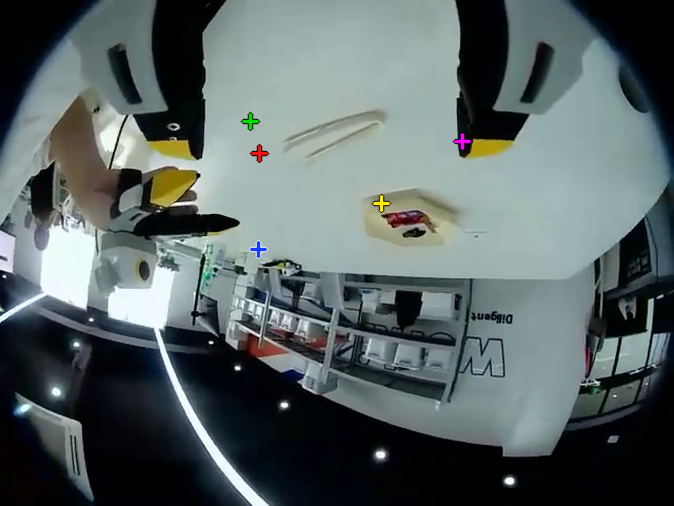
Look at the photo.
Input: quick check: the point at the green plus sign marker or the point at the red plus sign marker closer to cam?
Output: the point at the green plus sign marker
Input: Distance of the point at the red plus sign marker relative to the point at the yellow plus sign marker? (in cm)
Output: 22.8 centimetres
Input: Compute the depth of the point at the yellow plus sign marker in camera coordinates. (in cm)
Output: 39.0 centimetres
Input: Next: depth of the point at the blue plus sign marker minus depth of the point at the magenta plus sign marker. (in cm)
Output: 102.5 centimetres
